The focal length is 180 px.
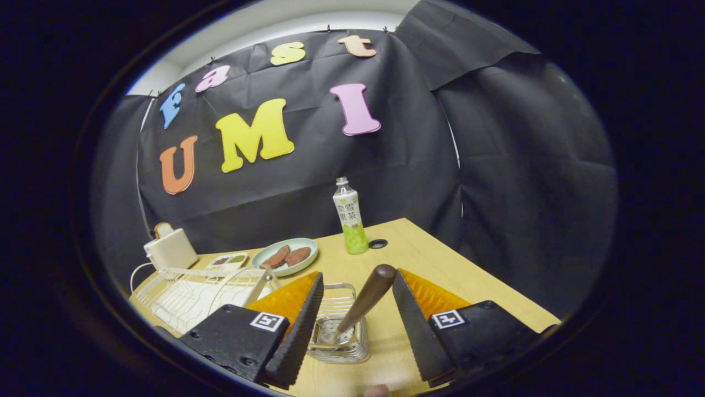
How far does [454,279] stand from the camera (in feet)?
0.767

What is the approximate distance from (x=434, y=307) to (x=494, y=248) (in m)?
0.787

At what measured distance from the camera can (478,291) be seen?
0.595ft

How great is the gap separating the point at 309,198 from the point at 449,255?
55.1 cm

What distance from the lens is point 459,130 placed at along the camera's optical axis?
65.3 centimetres

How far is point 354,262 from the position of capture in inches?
14.94

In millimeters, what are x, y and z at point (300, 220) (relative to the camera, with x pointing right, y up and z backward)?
(-231, -85, -689)

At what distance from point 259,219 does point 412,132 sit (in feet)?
2.607

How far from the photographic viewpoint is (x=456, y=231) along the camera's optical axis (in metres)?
0.805

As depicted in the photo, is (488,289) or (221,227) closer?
(488,289)

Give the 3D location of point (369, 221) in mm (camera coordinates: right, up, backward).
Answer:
(49, -91, -740)

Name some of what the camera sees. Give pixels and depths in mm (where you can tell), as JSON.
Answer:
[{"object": "small dish", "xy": [228, 259], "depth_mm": 453}, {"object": "spoon", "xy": [364, 300]}, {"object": "pale green plate", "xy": [305, 242], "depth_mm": 526}, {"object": "small clear wire basket", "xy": [337, 348]}, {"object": "wooden table", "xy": [440, 270], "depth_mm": 273}, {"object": "white wire dish rack", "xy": [193, 292]}]

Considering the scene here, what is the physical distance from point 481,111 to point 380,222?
0.704 m

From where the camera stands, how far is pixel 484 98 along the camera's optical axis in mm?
426

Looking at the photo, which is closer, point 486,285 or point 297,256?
point 486,285

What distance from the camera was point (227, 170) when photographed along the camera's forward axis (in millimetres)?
606

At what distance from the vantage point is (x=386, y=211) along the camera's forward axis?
0.749 metres
